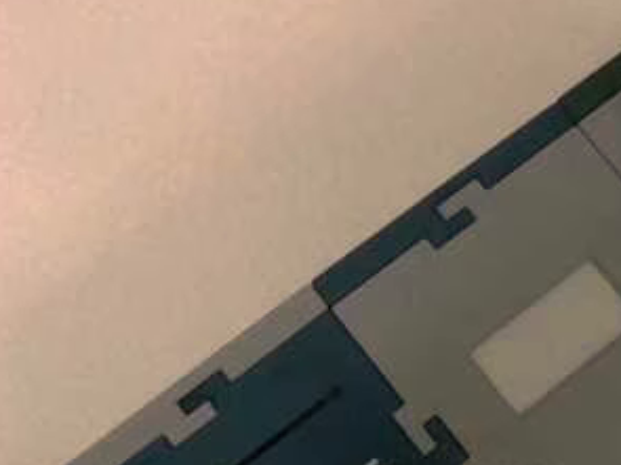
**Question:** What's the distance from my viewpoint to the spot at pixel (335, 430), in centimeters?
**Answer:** 26.9

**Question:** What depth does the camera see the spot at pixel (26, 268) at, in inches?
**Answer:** 15.2

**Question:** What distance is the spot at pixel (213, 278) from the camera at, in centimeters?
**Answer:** 37.6

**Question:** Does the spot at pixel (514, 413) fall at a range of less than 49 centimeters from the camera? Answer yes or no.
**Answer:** yes

